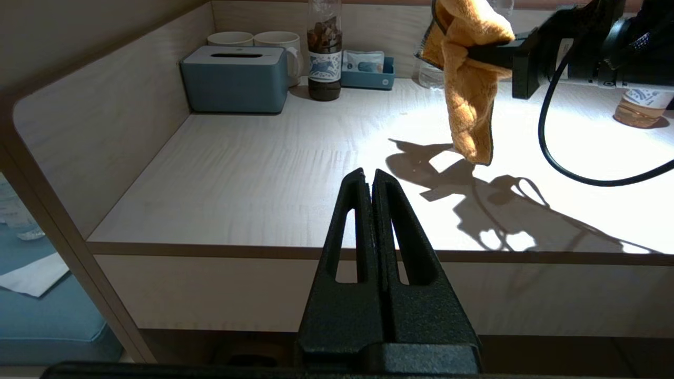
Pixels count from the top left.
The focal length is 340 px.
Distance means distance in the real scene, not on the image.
d(the point at (220, 319), the point at (155, 294))	8 cm
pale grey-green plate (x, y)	Pale grey-green plate not visible
small blue tray in view	Y
cloth visible	Y
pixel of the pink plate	Not visible
